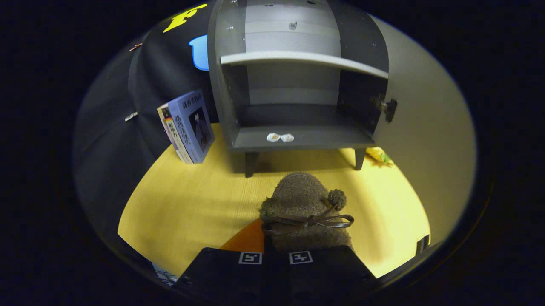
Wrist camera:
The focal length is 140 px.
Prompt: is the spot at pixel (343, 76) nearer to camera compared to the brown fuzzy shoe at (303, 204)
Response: nope

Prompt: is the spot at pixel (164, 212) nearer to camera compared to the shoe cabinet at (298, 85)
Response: yep

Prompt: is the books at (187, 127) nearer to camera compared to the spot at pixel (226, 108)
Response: nope

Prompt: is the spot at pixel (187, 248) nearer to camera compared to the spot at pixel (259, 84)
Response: yep

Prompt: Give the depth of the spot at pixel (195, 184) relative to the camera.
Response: about 32.5 centimeters

